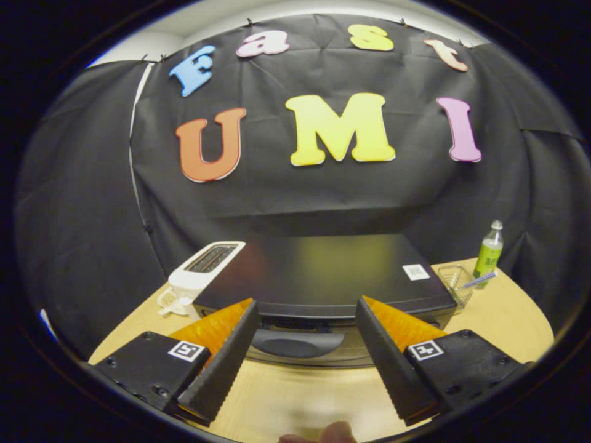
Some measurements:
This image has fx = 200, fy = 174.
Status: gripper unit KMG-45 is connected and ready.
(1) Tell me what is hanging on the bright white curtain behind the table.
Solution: The curtain is actually black, and colourful letters are hanging on it.
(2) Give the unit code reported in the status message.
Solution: KMG-45
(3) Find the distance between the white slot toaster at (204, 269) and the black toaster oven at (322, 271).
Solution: 236 mm
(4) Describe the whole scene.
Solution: A wide fisheye view shows two gripper fingers with orange inner parts and black-and-white markers reaching toward a black box-like appliance on a light wooden table. A white appliance sits to its left, and a wire basket and a bottle are to its right. Behind them, a dark curtain carries large colourful letters.
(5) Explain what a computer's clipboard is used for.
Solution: It temporarily holds copied or cut data so that it can be pasted somewhere else.
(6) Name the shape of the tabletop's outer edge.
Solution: Curved, rounded
